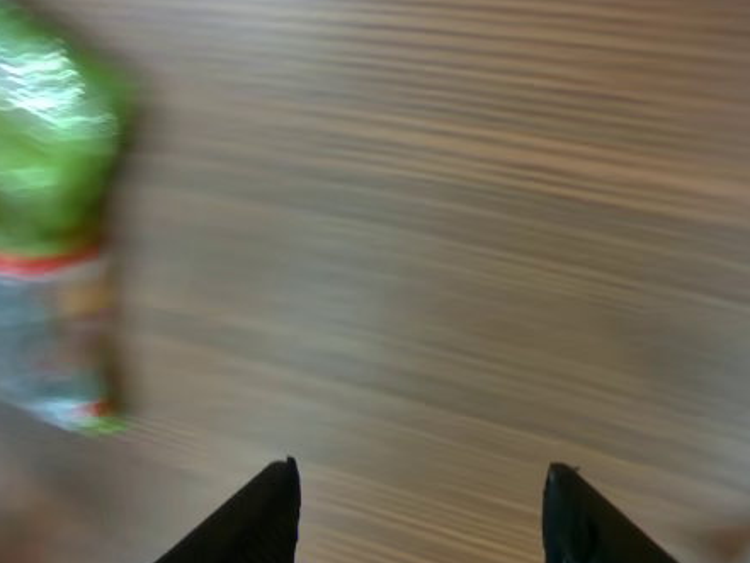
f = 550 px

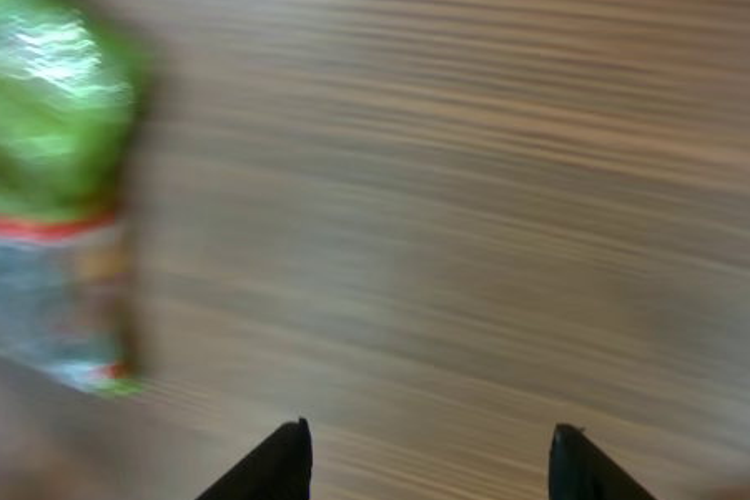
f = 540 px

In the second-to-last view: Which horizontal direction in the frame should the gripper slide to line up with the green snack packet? left
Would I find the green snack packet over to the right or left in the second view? left
